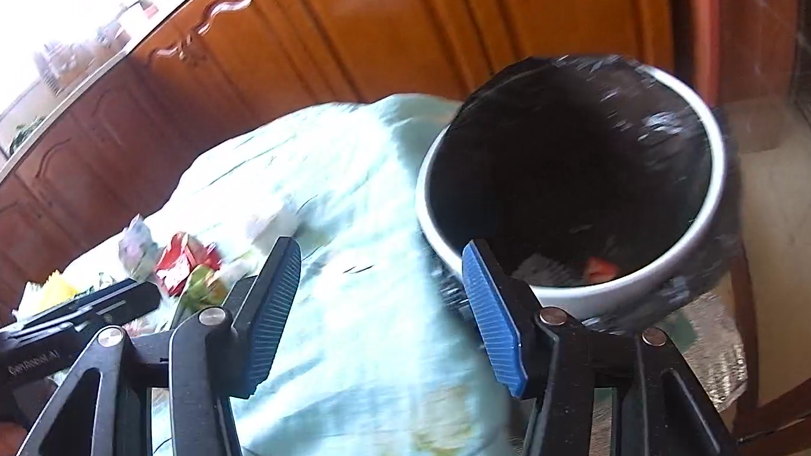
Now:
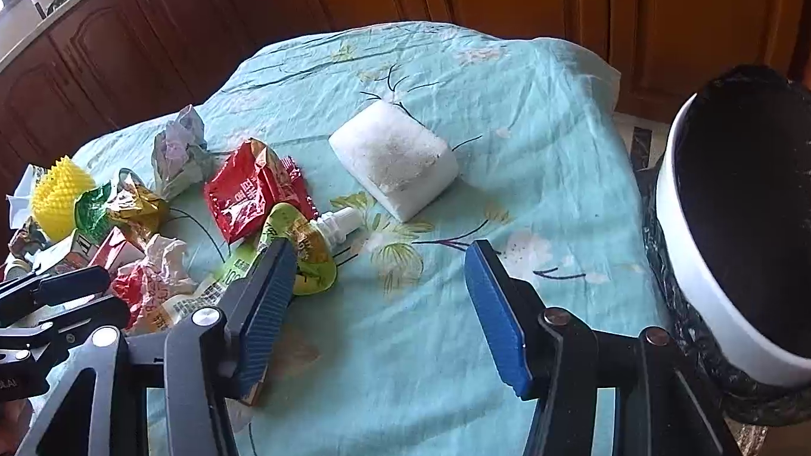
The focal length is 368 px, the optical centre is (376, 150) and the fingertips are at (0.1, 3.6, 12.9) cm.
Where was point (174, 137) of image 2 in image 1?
[130, 241]
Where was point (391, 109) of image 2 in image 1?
[273, 187]
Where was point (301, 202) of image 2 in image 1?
[213, 264]
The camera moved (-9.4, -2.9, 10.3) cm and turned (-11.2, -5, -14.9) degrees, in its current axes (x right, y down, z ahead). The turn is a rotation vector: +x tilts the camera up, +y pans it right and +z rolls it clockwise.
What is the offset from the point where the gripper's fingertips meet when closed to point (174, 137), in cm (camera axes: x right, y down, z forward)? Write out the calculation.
Match in image 1: (130, 241)
Lens distortion: too large to triangulate
Depth ≈ 28.1 cm
Right of the camera ≈ -17.3 cm
Down from the camera ≈ -1.1 cm
From the fingertips = (right, down, depth) − fingertips = (-17.3, -1.1, 28.1) − (0.1, 3.6, 12.9) = (-17.4, -4.7, 15.2) cm
Between the fingers? no
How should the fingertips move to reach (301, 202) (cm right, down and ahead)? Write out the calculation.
Match in image 1: (213, 264)
Lens distortion: too large to triangulate
Depth ≈ 23.7 cm
Right of the camera ≈ -4.9 cm
Down from the camera ≈ 3.5 cm
From the fingertips = (right, down, depth) − fingertips = (-4.9, 3.5, 23.7) − (0.1, 3.6, 12.9) = (-5.0, -0.1, 10.8) cm
Between the fingers? no
